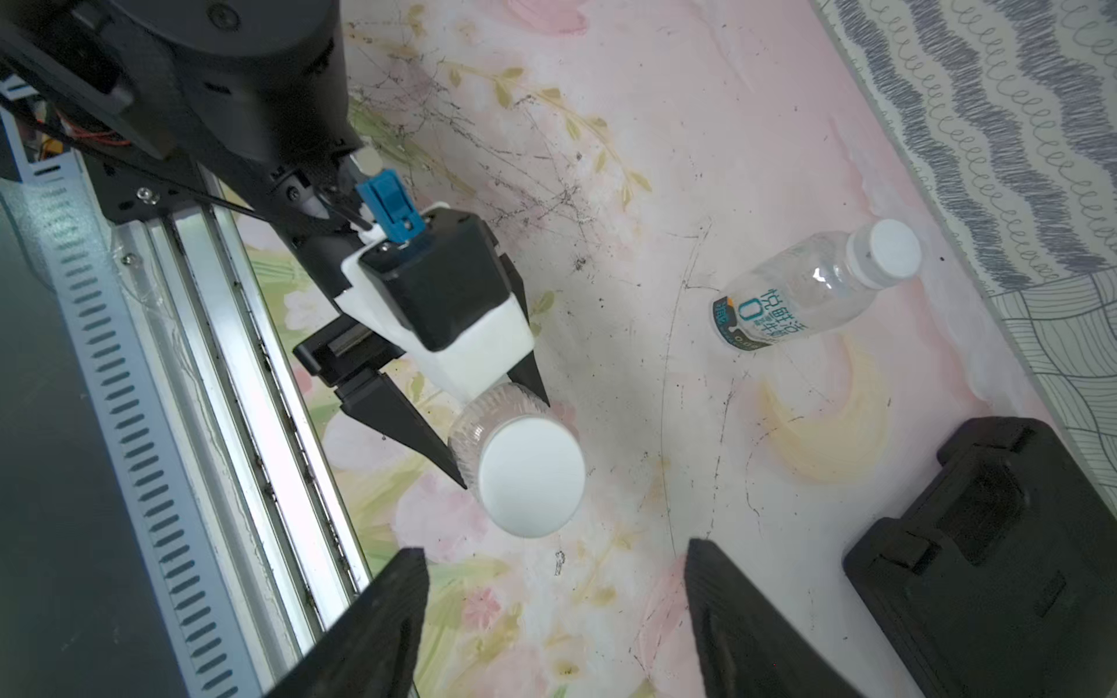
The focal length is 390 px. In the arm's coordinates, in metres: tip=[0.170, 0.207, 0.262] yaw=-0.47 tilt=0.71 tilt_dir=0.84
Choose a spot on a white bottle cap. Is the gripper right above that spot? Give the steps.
White bottle cap: pixel (531, 477)
Spot straight below the gripper: (528, 524)
Error right in the image ≈ 0.000 m
Error up in the image ≈ 0.015 m
Image right, in the arm's axes = (cos(yaw), sin(yaw)) = (cos(-0.47), sin(-0.47)) = (0.892, -0.453)
Image up, in the arm's axes = (-sin(yaw), cos(yaw)) = (0.453, 0.892)
Move = error right * image right + error up * image up = 0.000 * (0.892, -0.453) + 0.015 * (0.453, 0.892) = (0.007, 0.013) m
Target = tip + move = (0.170, 0.207) + (0.007, 0.013) = (0.177, 0.220) m
Length of the move = sqrt(0.007^2 + 0.013^2) = 0.015 m
Lined up (within 0.02 m)? 0.015 < 0.02, so yes
